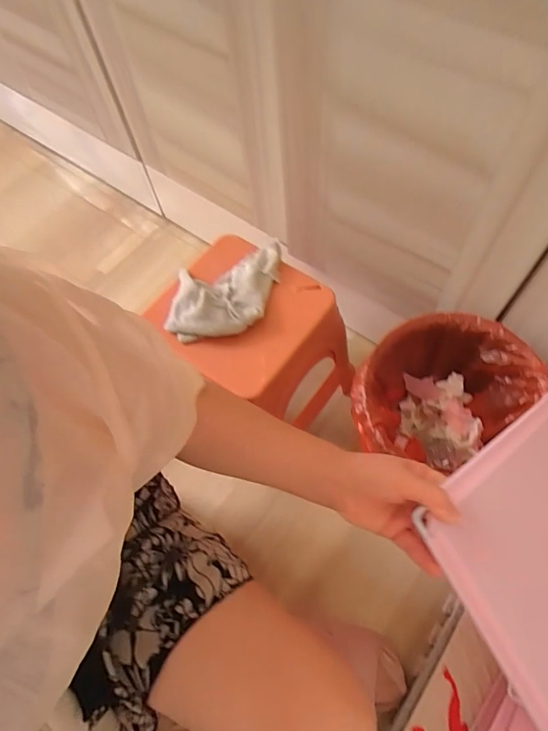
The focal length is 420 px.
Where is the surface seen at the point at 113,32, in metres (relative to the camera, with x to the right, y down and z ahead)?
(-0.250, -0.526, 0.794)

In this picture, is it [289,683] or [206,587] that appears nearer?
[289,683]

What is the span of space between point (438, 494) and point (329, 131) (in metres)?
0.516

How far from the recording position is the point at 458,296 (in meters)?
0.656

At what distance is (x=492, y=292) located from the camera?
0.598m

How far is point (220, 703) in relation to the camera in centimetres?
27.6

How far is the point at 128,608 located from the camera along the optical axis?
325 millimetres

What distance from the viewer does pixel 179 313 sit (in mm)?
621

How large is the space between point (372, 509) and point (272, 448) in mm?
98

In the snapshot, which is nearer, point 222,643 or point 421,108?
point 222,643

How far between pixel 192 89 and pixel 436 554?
76.9 centimetres

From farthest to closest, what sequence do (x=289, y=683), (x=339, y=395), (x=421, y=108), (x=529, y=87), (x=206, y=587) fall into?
(x=339, y=395), (x=421, y=108), (x=529, y=87), (x=206, y=587), (x=289, y=683)

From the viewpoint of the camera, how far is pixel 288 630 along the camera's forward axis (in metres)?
0.297

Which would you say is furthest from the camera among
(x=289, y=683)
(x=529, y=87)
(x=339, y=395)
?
(x=339, y=395)

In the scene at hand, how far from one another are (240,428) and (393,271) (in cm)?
47.8

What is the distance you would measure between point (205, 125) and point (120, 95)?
240 mm

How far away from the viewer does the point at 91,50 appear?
2.879 feet

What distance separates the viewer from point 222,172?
33.60 inches

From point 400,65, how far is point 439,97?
5.2 centimetres

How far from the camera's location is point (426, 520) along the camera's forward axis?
1.008 ft

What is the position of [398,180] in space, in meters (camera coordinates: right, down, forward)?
(0.171, -0.238, 0.582)

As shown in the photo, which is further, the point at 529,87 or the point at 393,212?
the point at 393,212

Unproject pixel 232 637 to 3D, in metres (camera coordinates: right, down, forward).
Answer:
(-0.030, 0.206, 0.296)
